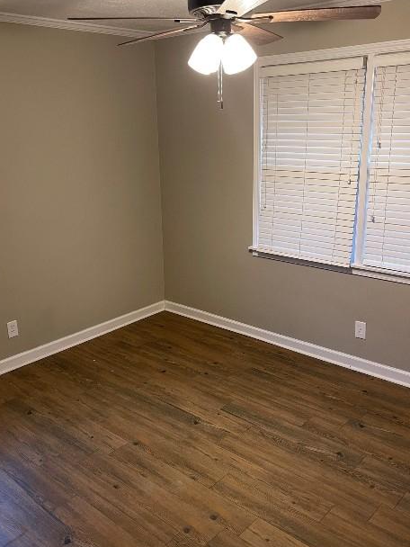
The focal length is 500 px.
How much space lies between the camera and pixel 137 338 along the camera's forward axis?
4247 millimetres

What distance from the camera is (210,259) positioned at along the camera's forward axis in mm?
4329

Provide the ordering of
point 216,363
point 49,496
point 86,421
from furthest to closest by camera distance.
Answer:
point 216,363 > point 86,421 > point 49,496

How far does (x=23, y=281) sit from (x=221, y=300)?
1644 millimetres

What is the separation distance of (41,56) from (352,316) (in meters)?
2.86

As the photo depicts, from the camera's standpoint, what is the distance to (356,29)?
3.10 meters

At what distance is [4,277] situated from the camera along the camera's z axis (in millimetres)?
3568

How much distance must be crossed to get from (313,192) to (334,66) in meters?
0.83

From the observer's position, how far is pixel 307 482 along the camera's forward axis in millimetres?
2577

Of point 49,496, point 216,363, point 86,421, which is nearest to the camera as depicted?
point 49,496

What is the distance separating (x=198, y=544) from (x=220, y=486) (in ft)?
1.25

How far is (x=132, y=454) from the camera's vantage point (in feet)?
9.18

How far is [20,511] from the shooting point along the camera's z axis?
7.88ft

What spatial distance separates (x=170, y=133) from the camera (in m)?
4.30

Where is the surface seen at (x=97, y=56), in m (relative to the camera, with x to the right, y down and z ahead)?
(-0.83, -1.67, 3.80)

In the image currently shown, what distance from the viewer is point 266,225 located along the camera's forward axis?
152 inches

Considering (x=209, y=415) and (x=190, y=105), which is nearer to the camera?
(x=209, y=415)

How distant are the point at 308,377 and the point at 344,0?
2448 millimetres

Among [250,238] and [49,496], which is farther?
[250,238]

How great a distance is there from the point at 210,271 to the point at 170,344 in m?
0.72

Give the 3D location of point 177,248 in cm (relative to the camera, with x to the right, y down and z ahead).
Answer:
(-25, -23, 456)

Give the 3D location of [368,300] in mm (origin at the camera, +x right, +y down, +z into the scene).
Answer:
(1122, 188, 3468)
